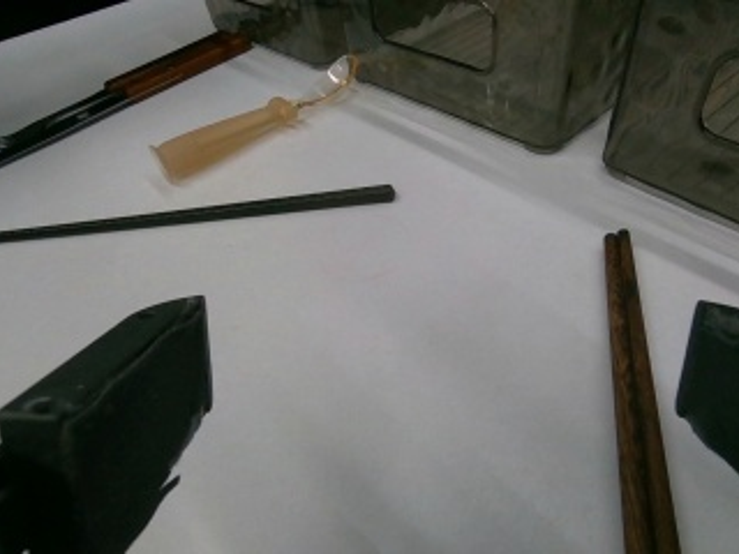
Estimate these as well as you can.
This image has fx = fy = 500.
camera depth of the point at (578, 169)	8.7 inches
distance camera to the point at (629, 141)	7.9 inches
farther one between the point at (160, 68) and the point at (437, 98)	the point at (160, 68)
